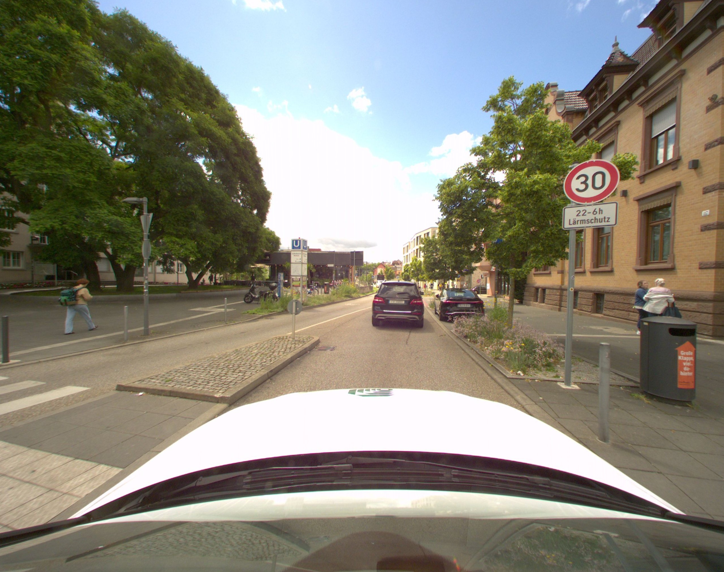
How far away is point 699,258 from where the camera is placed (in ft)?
25.8

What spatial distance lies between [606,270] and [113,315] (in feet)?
68.0

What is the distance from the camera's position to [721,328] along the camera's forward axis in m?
7.35

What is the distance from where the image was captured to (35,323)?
9.26 meters

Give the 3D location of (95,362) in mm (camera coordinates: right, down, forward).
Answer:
(-5320, 1505, 5564)

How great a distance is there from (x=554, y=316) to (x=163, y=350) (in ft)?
49.3

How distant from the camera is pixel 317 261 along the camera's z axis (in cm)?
3492

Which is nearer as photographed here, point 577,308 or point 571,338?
point 571,338

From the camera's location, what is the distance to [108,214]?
499 inches

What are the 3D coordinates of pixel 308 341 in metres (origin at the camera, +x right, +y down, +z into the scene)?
(-1.36, 1.37, 6.92)

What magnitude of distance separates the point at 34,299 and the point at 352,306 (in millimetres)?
16517

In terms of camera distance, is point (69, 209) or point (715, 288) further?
point (69, 209)

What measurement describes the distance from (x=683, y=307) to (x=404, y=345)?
893 cm

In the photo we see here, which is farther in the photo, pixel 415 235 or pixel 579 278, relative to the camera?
pixel 415 235

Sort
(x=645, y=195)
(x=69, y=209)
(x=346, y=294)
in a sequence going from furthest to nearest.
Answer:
(x=346, y=294) → (x=69, y=209) → (x=645, y=195)

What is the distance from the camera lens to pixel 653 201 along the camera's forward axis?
9394 millimetres

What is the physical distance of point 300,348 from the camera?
20.0 feet

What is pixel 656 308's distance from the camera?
7.43m

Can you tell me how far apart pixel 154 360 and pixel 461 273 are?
17.6m

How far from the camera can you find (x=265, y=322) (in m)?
10.9

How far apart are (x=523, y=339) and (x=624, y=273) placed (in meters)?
9.26

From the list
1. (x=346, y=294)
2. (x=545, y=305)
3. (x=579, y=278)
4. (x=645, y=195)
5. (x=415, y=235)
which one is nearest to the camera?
(x=645, y=195)

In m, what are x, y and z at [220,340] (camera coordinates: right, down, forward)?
(-3.97, 1.50, 7.75)
